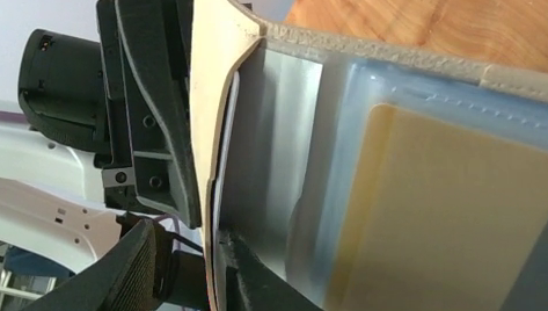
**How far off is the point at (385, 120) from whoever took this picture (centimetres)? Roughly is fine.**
11 centimetres

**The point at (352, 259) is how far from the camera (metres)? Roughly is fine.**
0.13 metres

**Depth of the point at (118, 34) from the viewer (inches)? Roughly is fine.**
9 inches

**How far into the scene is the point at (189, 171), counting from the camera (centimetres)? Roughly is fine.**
18 centimetres

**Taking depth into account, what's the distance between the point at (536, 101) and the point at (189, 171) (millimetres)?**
117 millimetres

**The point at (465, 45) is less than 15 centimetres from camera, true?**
no

